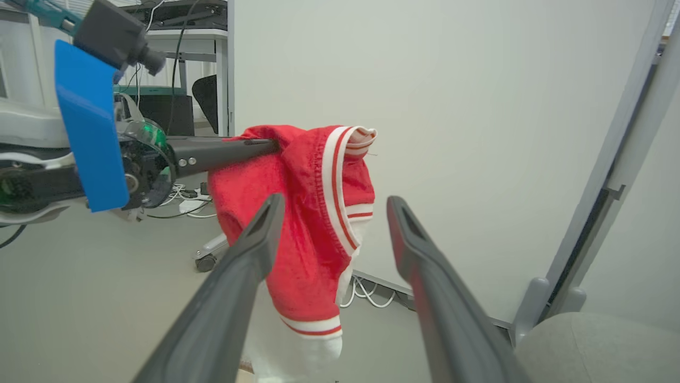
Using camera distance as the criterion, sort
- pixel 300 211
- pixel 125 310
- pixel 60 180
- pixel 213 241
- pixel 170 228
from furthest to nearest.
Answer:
pixel 170 228, pixel 213 241, pixel 125 310, pixel 300 211, pixel 60 180

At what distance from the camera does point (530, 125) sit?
54.3 cm

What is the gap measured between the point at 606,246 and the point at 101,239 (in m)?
1.560

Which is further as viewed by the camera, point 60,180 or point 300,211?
point 300,211

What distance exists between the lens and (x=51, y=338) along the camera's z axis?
0.583 metres

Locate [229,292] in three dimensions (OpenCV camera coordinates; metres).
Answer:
(-0.028, 0.027, 0.067)

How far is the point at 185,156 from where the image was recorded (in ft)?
0.552

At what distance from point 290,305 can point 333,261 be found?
0.047m

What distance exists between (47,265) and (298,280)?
112.7 centimetres

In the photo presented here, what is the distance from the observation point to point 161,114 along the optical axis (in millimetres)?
1676

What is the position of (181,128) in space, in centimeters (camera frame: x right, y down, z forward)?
(-119.1, -47.1, 195.9)

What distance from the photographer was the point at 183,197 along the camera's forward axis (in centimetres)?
132.8

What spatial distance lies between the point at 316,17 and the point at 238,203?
652 millimetres

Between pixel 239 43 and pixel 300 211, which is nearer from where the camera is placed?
pixel 300 211

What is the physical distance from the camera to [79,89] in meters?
0.118

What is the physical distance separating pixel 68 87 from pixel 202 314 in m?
0.132

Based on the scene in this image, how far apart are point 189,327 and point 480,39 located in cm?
67.8

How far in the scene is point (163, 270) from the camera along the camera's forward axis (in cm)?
84.8

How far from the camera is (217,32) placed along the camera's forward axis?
812 mm

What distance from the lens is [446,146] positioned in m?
0.623

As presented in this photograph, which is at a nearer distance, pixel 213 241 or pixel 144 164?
pixel 144 164

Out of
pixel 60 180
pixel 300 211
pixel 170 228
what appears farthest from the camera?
pixel 170 228

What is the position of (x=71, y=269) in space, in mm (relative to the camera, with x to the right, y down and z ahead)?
(-857, 257, 799)
